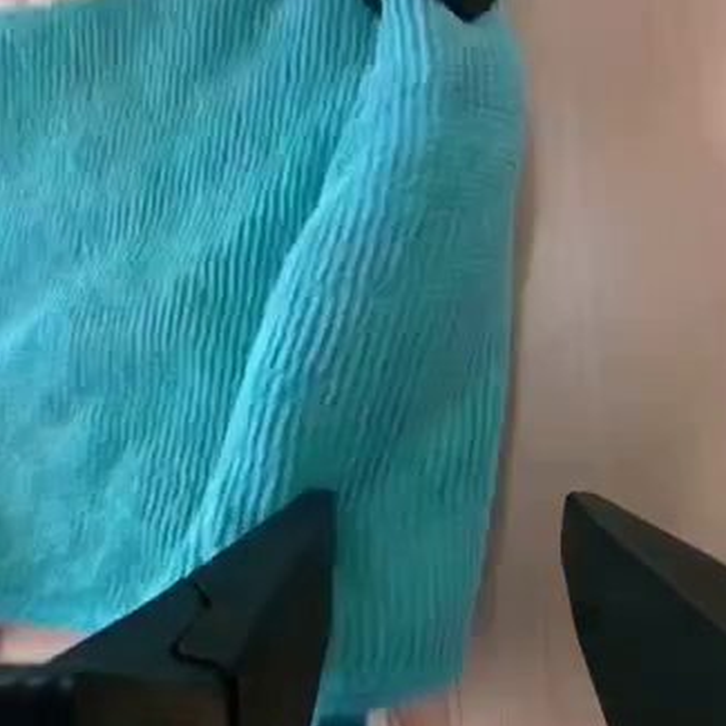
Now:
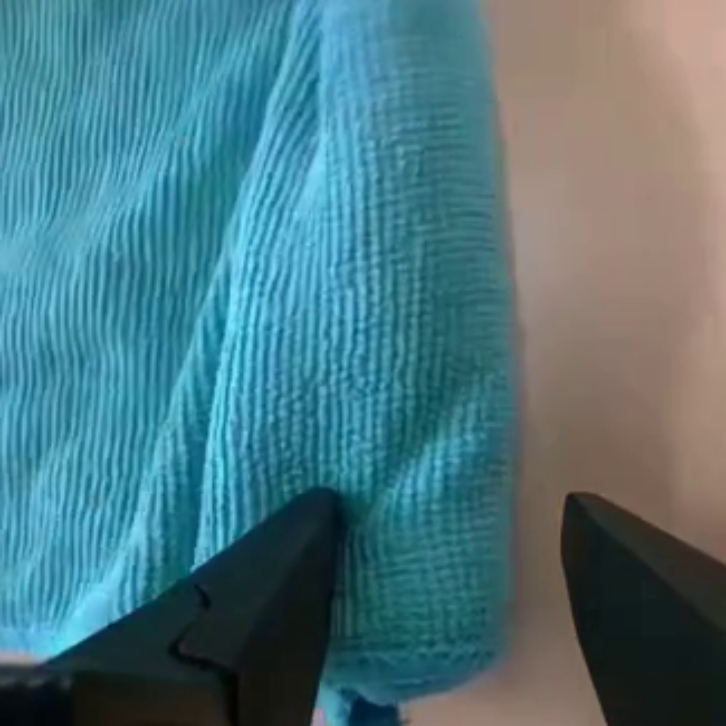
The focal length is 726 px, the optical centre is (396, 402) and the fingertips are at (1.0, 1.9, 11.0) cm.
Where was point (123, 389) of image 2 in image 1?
[197, 403]
